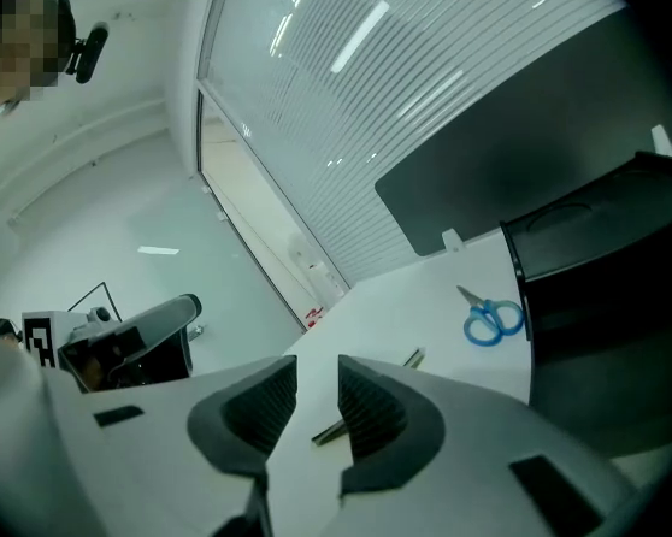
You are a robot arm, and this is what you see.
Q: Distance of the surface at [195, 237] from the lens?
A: Looks like 1.269 meters.
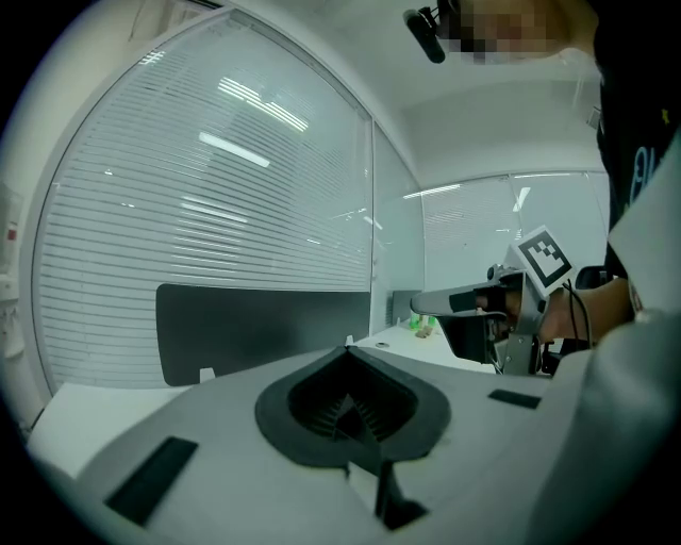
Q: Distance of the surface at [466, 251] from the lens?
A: Looks like 1.565 meters.
